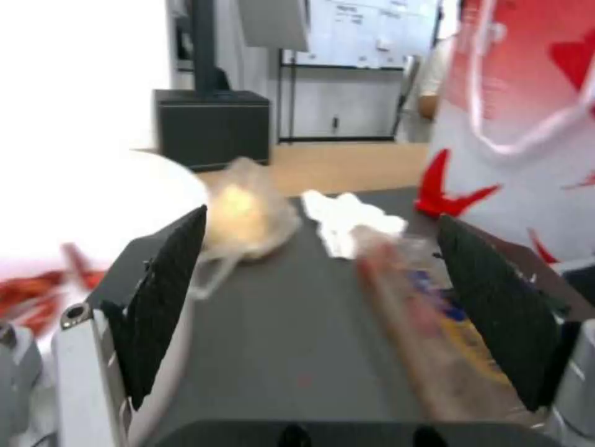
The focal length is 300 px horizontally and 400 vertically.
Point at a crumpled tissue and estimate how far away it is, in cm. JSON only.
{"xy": [347, 220], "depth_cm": 38.2}
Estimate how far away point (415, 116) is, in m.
2.185
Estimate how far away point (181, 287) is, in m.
0.104
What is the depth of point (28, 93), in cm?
54.5
